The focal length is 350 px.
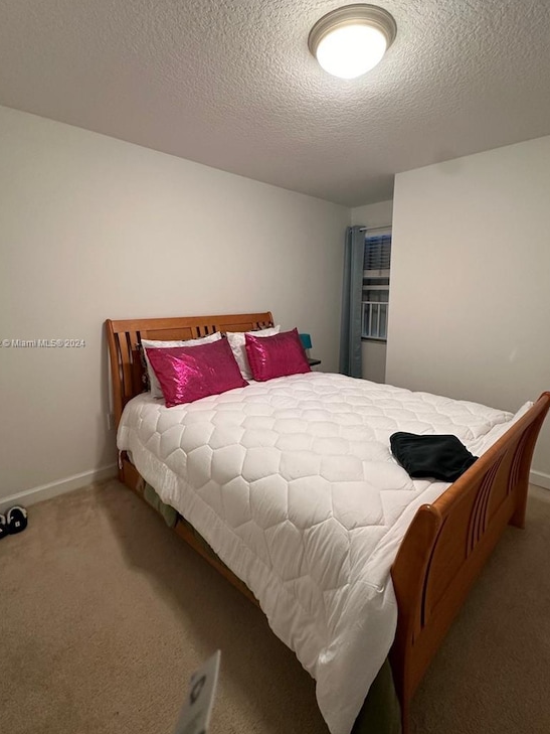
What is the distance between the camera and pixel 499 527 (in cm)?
187

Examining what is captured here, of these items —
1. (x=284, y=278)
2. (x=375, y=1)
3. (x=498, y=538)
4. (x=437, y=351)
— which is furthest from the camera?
(x=284, y=278)

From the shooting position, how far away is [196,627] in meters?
1.58

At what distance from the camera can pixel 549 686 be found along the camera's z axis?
1.38 meters

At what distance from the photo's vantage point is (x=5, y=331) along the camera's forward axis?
7.02ft

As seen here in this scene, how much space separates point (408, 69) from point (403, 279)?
70.3 inches

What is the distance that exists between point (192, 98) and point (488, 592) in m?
3.03

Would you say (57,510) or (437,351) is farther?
(437,351)

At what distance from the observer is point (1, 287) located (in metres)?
2.08

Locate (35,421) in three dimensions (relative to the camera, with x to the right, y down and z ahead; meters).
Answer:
(-1.59, 0.35, 2.34)

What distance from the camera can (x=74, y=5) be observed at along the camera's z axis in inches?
49.9

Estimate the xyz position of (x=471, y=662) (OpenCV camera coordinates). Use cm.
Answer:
(78, 116, 146)

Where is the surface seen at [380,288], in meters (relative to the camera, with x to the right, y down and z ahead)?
(1.27, -0.96, 4.12)

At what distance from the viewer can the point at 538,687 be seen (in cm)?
138

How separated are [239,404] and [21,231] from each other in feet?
5.65

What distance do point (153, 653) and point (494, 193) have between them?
137 inches

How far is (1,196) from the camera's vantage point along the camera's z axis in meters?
2.00

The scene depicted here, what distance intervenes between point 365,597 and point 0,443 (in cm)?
232

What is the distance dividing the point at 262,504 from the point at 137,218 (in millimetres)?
2262

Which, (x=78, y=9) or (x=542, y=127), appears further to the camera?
(x=542, y=127)

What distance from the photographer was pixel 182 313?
2.95 metres

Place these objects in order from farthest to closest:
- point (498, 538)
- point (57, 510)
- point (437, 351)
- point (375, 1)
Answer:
point (437, 351), point (57, 510), point (498, 538), point (375, 1)

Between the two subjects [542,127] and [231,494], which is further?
[542,127]
